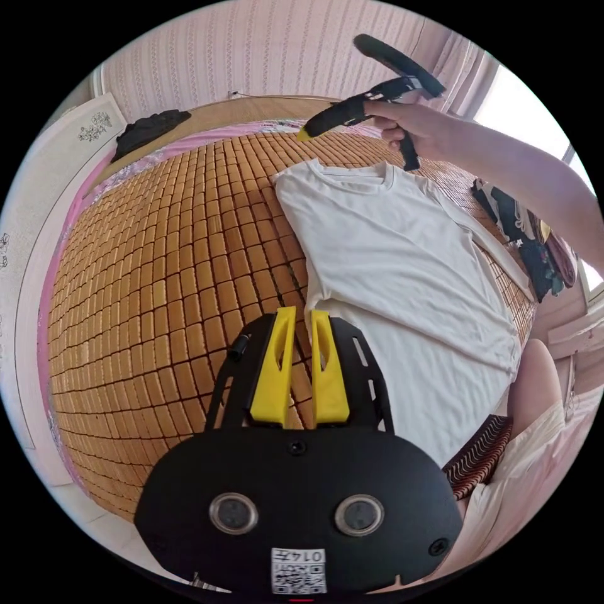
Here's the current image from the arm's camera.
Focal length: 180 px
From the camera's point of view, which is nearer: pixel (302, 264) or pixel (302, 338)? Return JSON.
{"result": "pixel (302, 338)"}
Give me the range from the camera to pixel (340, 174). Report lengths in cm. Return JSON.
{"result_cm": 33.3}
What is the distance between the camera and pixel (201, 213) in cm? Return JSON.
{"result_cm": 25.9}
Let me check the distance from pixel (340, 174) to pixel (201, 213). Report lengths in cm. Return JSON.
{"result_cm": 30.8}
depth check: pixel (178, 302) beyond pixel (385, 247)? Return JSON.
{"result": false}
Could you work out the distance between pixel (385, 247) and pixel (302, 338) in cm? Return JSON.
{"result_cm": 20.6}
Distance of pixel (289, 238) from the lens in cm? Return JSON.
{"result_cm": 26.1}
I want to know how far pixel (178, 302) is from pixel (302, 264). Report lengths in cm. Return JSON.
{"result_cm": 18.5}
